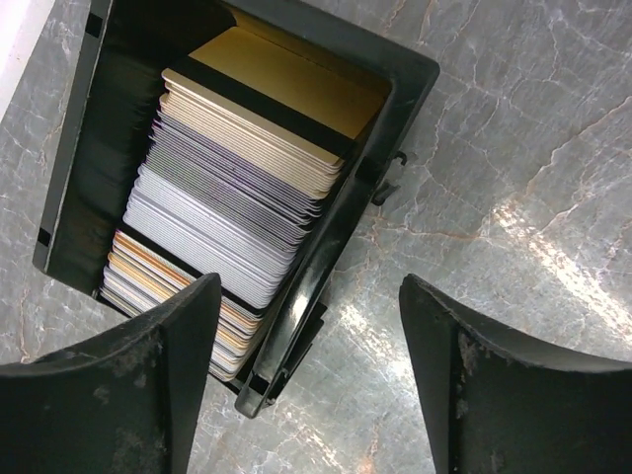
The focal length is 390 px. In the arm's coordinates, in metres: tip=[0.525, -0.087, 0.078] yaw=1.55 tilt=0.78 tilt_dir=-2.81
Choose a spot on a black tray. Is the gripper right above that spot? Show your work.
Black tray: pixel (336, 237)
Going straight down, the gripper lands at: (308, 284)
Error right in the picture ≈ 0.013 m
Error up in the picture ≈ 0.020 m
Picture right, in the arm's axes = (cos(yaw), sin(yaw)) = (cos(1.55), sin(1.55)) = (0.021, 1.000)
Picture up, in the arm's axes = (-sin(yaw), cos(yaw)) = (-1.000, 0.021)
Move = error right × picture right + error up × picture up = 0.013 × (0.021, 1.000) + 0.020 × (-1.000, 0.021) = (-0.020, 0.013) m
Goal = tip + move = (0.525, -0.087) + (-0.020, 0.013) = (0.505, -0.074) m
Length of the move = √((-0.020)² + 0.013²) = 0.024 m
Lined up (within 0.02 m)? 0.024 ≥ 0.02, so no
